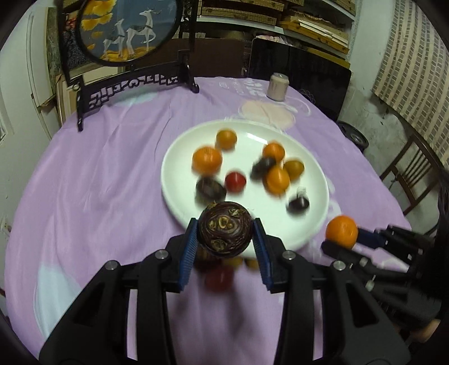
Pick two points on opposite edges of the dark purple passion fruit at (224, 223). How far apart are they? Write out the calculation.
Actual size ≈ 3.9 cm
Edge pixels: (224, 258), (225, 201)
Size in pixels = √((225 − 224)² + (258 − 201)²) = 57 px
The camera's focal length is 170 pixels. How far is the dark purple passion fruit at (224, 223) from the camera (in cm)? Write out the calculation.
Depth = focal length × actual size ÷ size in pixels = 170 × 3.9 ÷ 57 = 11.6 cm
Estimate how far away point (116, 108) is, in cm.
40.4
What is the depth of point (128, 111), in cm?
39.4
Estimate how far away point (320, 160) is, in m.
0.335
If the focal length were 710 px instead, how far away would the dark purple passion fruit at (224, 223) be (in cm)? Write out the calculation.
Depth = focal length × actual size ÷ size in pixels = 710 × 3.9 ÷ 57 = 48.6 cm
